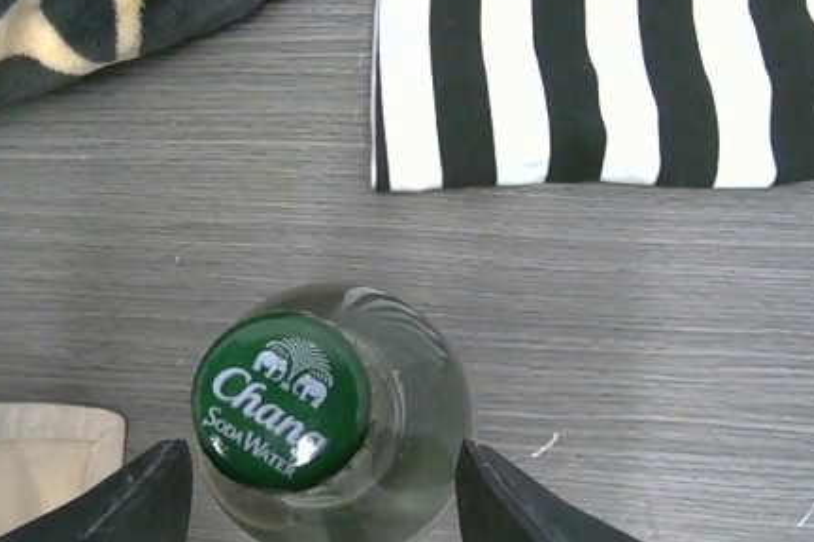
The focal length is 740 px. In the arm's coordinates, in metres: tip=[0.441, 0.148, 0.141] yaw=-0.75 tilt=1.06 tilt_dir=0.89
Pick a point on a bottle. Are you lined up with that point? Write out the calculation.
Bottle: at (331, 401)
Spot straight below the gripper: (320, 459)
Error right in the picture ≈ 0.006 m
Error up in the picture ≈ 0.007 m
Picture right, in the arm's axes = (cos(yaw), sin(yaw)) = (cos(-0.75), sin(-0.75)) = (0.732, -0.682)
Picture up, in the arm's axes = (-sin(yaw), cos(yaw)) = (0.682, 0.732)
Move = error right * picture right + error up * picture up = 0.006 * (0.732, -0.682) + 0.007 * (0.682, 0.732) = (0.009, 0.001) m
New position = tip + move = (0.441, 0.148) + (0.009, 0.001) = (0.450, 0.149) m
Length of the move = sqrt(0.009^2 + 0.001^2) = 0.009 m
Lined up (within 0.02 m)? 0.009 < 0.02, so yes
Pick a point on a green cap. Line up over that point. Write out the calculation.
Green cap: at (280, 395)
Spot straight below the gripper: (320, 459)
Error right in the picture ≈ -0.002 m
Error up in the picture ≈ 0.008 m
Picture right, in the arm's axes = (cos(yaw), sin(yaw)) = (cos(-0.75), sin(-0.75)) = (0.732, -0.682)
Picture up, in the arm's axes = (-sin(yaw), cos(yaw)) = (0.682, 0.732)
Move = error right * picture right + error up * picture up = -0.002 * (0.732, -0.682) + 0.008 * (0.682, 0.732) = (0.004, 0.007) m
New position = tip + move = (0.441, 0.148) + (0.004, 0.007) = (0.445, 0.155) m
Length of the move = sqrt(0.004^2 + 0.007^2) = 0.008 m
Already lined up (within 0.02 m)? 0.008 < 0.02, so yes
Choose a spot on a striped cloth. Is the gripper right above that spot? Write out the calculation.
Striped cloth: at (561, 46)
Spot straight below the gripper: (320, 459)
Error right in the picture ≈ 0.073 m
Error up in the picture ≈ 0.153 m
Picture right, in the arm's axes = (cos(yaw), sin(yaw)) = (cos(-0.75), sin(-0.75)) = (0.732, -0.682)
Picture up, in the arm's axes = (-sin(yaw), cos(yaw)) = (0.682, 0.732)
Move = error right * picture right + error up * picture up = 0.073 * (0.732, -0.682) + 0.153 * (0.682, 0.732) = (0.158, 0.062) m
New position = tip + move = (0.441, 0.148) + (0.158, 0.062) = (0.599, 0.210) m
Length of the move = sqrt(0.158^2 + 0.062^2) = 0.170 m
Lined up (within 0.02 m)? 0.170 >= 0.02, so no
